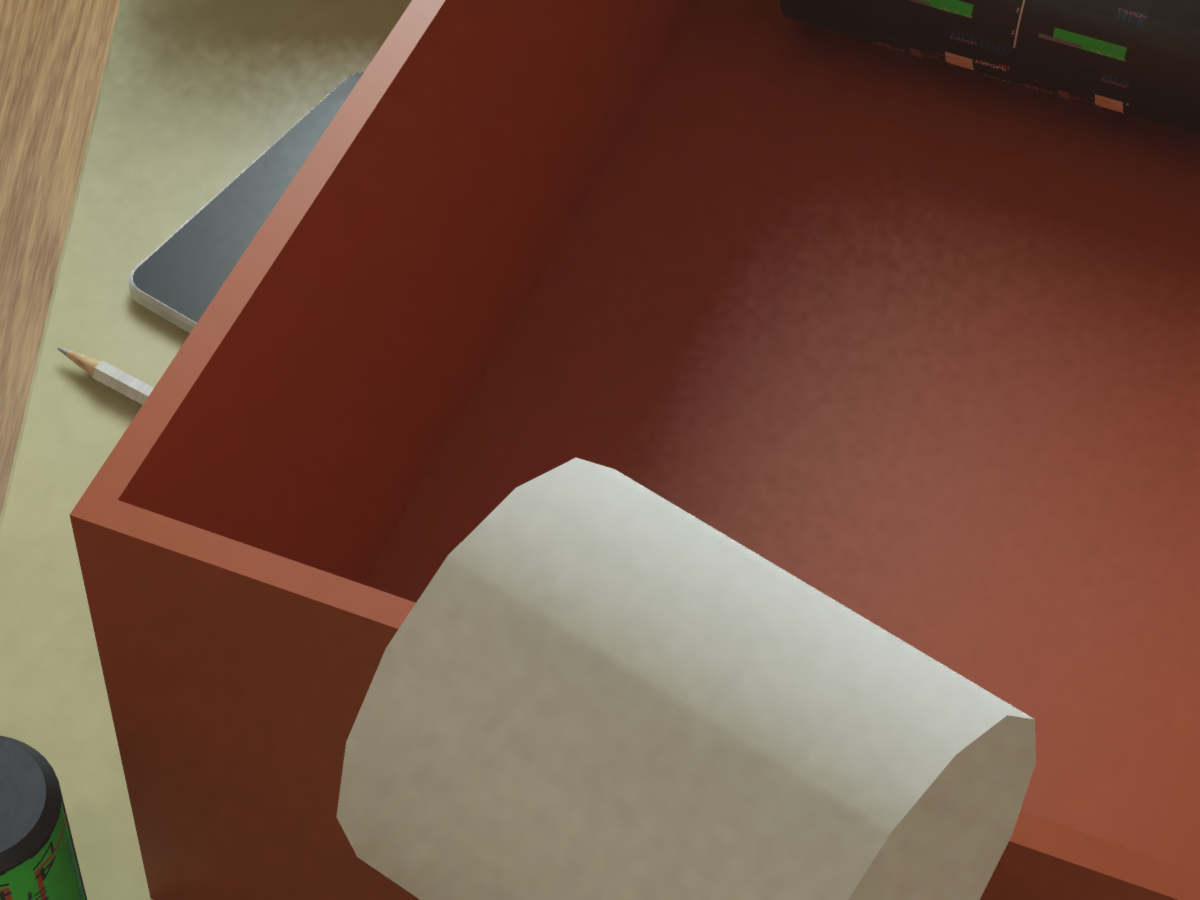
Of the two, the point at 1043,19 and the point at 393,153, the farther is the point at 1043,19.
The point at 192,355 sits 98.1 cm from the camera.
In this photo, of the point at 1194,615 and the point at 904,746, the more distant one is the point at 1194,615.
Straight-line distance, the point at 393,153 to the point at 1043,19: 34.4 cm.
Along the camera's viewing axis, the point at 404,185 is 110.1 cm out.
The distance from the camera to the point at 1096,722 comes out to 115.6 cm.
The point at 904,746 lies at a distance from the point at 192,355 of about 49.7 cm.
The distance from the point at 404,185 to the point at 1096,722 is 32.0 cm.
